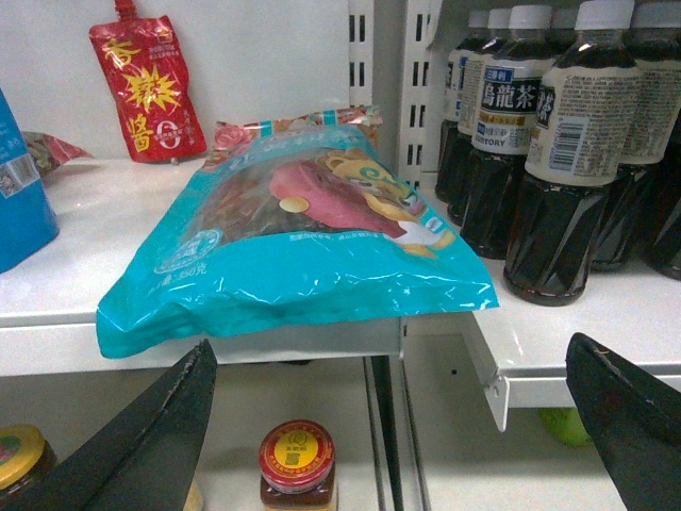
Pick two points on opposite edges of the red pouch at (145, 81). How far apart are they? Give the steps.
Real size ≈ 8.8 cm
Edges: (112, 93), (186, 68)
Size in the image = sqrt((186 - 112)^2 + (93 - 68)^2) = 78 px
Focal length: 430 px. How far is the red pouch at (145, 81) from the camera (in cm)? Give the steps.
Depth = focal length * real size / size in the image = 430 * 8.8 / 78 = 48.5 cm
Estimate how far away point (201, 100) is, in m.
0.502
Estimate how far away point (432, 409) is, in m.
0.564
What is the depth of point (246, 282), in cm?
22.0
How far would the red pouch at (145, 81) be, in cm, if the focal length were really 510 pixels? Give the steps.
Depth = focal length * real size / size in the image = 510 * 8.8 / 78 = 57.5 cm
